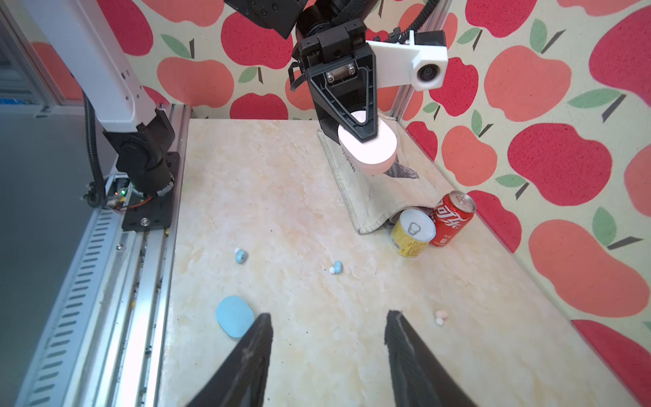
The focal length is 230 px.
Query: How far do the arm's fingertips sit from the lid @ (417, 224)? Report lengths in centimeters. Use a full sentence.
Result: The gap between the jaw tips and the lid @ (417, 224) is about 40.9 cm.
